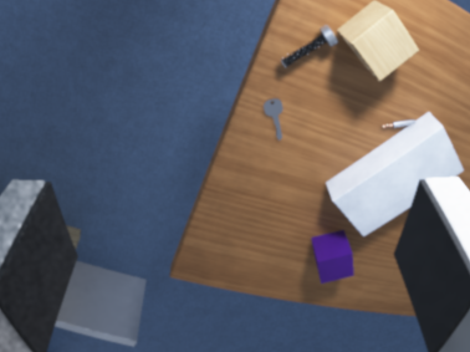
The bolt near (312, 45) sits 34.1 cm from the gripper's fingertips.
Only counting the approach direction, the plug near (399, 123) is forward of the fingertip plane by 33.2 cm.
The side of the gripper that the key near (274, 112) is on is the right.
